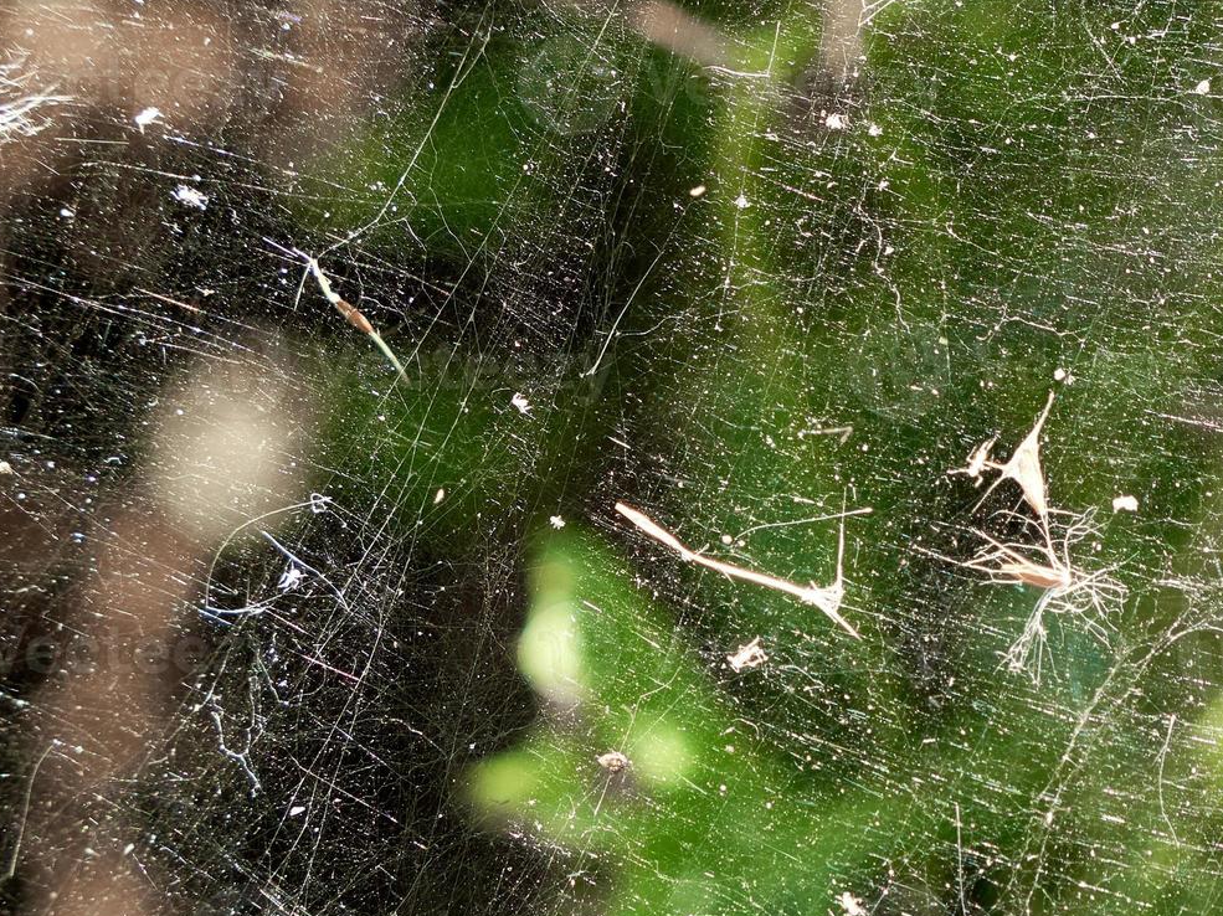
Operator: Estimate the actual length of the dried plant debris located at x=749, y=576. Give it in cm. Roughly is fine.
Robot: 2
